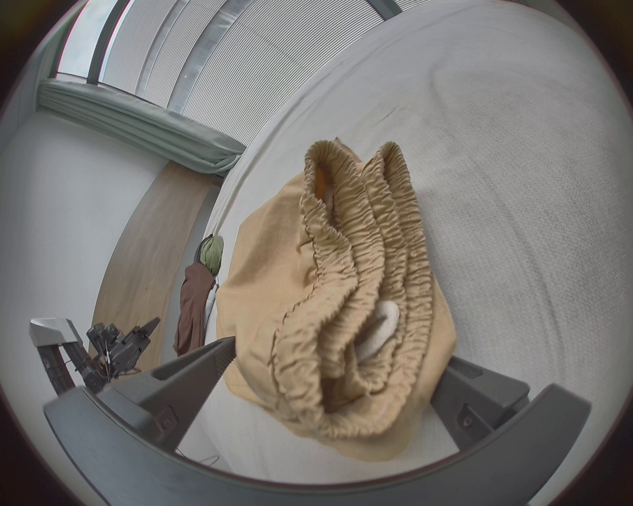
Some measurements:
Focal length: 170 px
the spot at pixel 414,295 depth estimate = 77 mm.
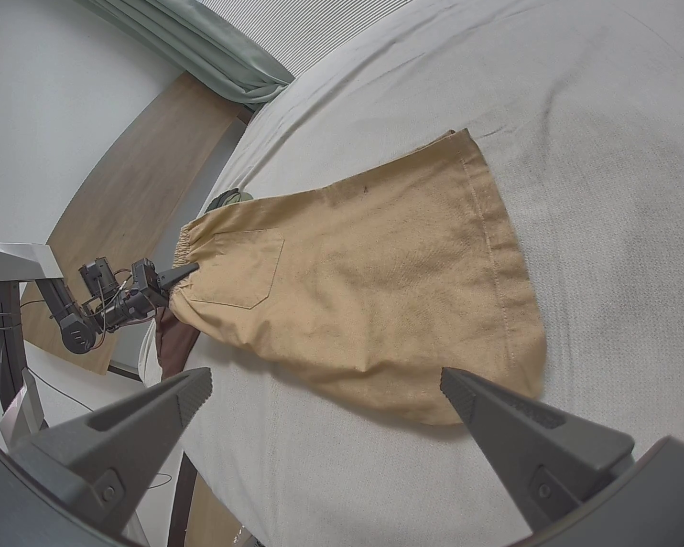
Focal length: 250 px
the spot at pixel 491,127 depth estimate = 209 mm.
